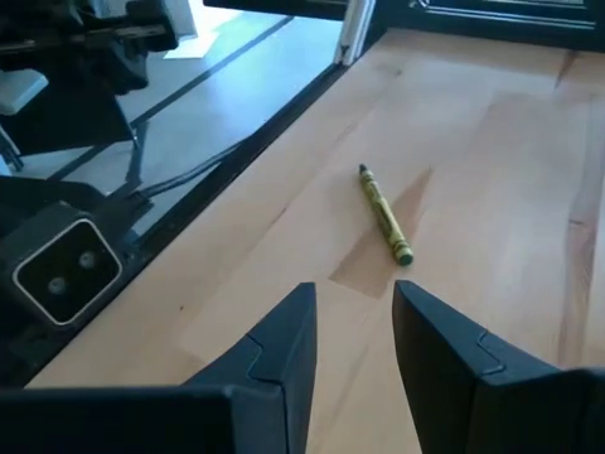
Which is nearer in depth, the surface at (132, 121) or the surface at (281, 323)? Use a full sentence.
Answer:
Comparing how far the surface at (132, 121) and the surface at (281, 323) are from the camera, the nearer is the surface at (281, 323).
Which is nearer in depth, the surface at (380, 238) or the surface at (114, 352)? Use a full sentence.
Answer:
Comparing how far the surface at (380, 238) and the surface at (114, 352) are from the camera, the nearer is the surface at (114, 352).
Which is nearer in depth, the surface at (319, 260) or the surface at (511, 357)? Use a full sentence.
Answer:
Comparing how far the surface at (319, 260) and the surface at (511, 357) are from the camera, the nearer is the surface at (511, 357).
depth from camera for the surface at (569, 24)
No need to be exact. Use a full sentence.
Answer:
The surface at (569, 24) is at a depth of 0.39 metres.
What's the as-the-crow-flies distance from the surface at (132, 121) to the surface at (380, 238)? No need to be exact. Use a full sentence.
Answer:
Between the surface at (132, 121) and the surface at (380, 238), the distance is 1.92 metres.
